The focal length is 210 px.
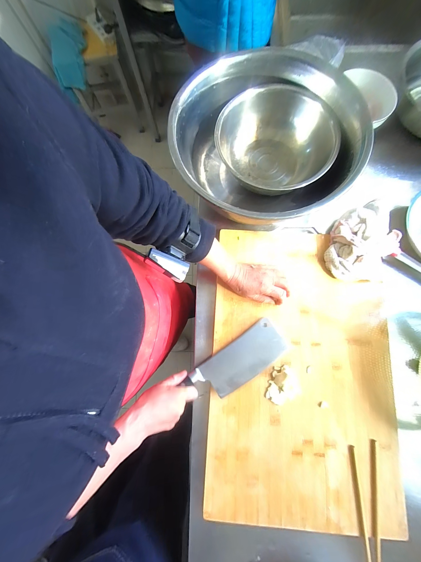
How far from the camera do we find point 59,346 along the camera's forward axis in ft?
0.41

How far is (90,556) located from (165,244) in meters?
0.58

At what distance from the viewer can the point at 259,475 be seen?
0.38 metres

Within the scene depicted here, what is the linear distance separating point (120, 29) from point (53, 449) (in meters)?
1.41

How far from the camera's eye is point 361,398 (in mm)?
395

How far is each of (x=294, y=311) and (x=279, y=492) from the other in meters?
0.33

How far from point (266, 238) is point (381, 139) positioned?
0.45 metres

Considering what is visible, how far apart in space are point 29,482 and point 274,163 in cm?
63.8

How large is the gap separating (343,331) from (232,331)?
0.23m

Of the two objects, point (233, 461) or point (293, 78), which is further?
point (293, 78)

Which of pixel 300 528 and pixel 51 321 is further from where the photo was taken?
pixel 300 528

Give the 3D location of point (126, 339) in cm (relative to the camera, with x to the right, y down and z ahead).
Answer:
(-6.9, 4.8, 17.0)

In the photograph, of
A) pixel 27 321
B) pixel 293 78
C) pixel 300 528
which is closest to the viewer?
pixel 27 321

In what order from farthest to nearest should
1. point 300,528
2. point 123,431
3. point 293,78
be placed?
point 293,78 → point 300,528 → point 123,431

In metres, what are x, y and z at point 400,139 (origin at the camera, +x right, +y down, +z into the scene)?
(0.510, -0.380, 0.553)

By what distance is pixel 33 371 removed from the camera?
119 millimetres

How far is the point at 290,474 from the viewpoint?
381 millimetres

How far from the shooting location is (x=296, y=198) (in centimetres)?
47.9

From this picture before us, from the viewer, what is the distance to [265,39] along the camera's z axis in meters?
0.57

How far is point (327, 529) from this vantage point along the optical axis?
0.36m

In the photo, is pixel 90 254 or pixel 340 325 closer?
pixel 90 254

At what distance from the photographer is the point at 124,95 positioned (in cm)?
124.8

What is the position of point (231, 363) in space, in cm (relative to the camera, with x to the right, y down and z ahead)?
(4.2, 16.5, 41.2)
